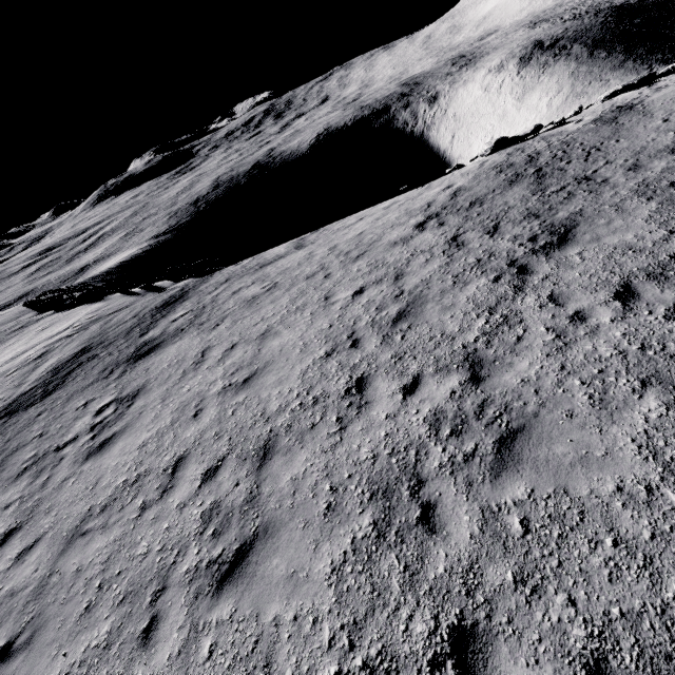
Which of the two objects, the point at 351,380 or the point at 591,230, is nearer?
the point at 351,380

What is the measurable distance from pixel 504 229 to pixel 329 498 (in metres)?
8.26

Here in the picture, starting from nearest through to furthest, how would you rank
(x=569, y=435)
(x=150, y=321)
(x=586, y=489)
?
(x=586, y=489) < (x=569, y=435) < (x=150, y=321)

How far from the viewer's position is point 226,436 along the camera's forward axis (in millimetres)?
7066

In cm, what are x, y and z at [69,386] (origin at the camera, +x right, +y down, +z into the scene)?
(-971, 177, 1220)

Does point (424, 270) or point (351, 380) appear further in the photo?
point (424, 270)

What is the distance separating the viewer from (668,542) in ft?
11.2

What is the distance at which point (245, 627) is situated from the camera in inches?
167

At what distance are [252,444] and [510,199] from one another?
1026 cm

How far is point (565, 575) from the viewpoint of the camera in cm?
350

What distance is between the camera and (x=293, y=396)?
723cm

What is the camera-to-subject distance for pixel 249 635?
4152 millimetres

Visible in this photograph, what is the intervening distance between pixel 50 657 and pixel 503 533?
659 cm

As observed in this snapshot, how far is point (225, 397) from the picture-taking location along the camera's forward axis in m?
8.14

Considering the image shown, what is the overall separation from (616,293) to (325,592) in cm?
678

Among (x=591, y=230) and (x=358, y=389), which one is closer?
(x=358, y=389)

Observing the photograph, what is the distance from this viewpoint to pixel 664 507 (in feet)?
11.9

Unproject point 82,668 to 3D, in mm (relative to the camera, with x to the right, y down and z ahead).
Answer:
(-3464, 4497, 4590)

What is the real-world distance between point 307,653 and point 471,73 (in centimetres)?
9913

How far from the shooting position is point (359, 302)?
30.1ft

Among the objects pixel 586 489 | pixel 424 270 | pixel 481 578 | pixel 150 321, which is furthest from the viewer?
pixel 150 321

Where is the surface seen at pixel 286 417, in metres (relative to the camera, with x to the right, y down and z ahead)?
(-1.03, 1.61, 6.83)

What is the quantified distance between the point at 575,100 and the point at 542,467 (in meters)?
71.5
